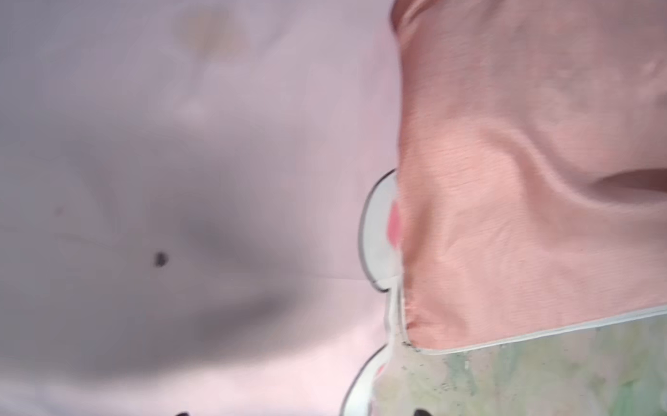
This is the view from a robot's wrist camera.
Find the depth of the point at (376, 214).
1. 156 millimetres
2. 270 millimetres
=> 1.
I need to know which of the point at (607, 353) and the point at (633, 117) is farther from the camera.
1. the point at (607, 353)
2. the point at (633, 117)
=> 1.
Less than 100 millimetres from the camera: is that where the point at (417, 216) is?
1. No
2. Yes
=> 1.
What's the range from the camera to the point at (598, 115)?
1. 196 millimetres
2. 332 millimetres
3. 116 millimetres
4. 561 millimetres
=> 1.
